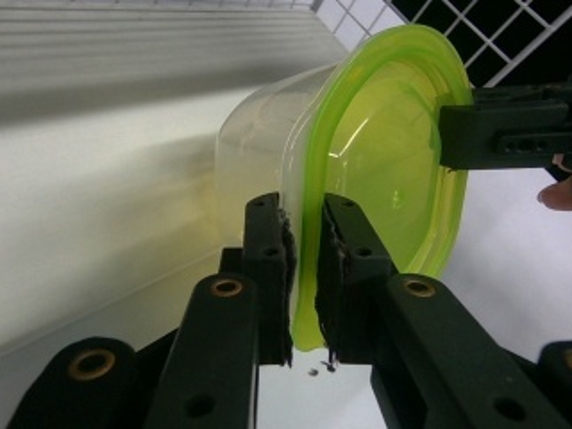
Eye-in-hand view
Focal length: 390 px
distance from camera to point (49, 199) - 13.5 centimeters.
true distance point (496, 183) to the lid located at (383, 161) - 27.0 centimeters.
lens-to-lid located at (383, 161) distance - 13.6 centimeters.
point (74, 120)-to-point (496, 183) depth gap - 20.2 centimeters.
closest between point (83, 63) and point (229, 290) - Point (229, 290).
